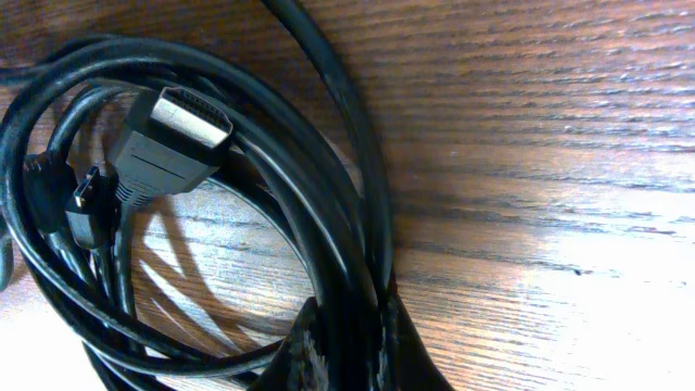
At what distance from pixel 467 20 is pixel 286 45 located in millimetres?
42

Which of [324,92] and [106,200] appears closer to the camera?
[324,92]

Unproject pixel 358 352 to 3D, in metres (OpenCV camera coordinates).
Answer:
(0.004, 0.041, 0.090)

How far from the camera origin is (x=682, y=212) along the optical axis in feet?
0.223

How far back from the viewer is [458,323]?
0.094m

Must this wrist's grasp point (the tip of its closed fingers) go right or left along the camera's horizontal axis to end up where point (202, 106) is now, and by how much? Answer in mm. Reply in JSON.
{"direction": "left", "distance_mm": 32}

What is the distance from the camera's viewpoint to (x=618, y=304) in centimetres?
7.8

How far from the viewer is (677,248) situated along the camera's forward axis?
70mm

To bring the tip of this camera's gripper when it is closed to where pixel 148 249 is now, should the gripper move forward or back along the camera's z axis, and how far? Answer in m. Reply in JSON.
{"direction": "forward", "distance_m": 0.037}

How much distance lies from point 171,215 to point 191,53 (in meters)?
0.061

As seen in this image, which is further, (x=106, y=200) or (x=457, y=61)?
(x=106, y=200)

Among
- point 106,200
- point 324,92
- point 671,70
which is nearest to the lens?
point 671,70

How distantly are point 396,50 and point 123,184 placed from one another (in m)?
0.081

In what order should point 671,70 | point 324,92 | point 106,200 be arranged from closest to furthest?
point 671,70, point 324,92, point 106,200

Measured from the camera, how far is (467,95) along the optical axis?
7.5 centimetres

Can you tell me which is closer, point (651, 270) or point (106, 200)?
point (651, 270)

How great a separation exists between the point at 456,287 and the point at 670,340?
0.046m

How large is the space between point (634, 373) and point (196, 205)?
0.126 m

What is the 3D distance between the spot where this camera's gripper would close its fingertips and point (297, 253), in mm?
23

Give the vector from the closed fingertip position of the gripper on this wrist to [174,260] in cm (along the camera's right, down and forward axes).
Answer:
(-6.2, -1.1, 3.4)

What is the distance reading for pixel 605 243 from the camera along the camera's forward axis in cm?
7.5

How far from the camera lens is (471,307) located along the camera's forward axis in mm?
91

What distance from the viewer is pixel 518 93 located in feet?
0.235

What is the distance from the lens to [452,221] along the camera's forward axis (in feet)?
0.280

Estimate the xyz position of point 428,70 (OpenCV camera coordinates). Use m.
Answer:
(0.018, -0.027, 0.076)

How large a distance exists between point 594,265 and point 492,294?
2.3cm

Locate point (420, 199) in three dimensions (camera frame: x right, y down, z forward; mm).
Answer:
(19, 1, 86)
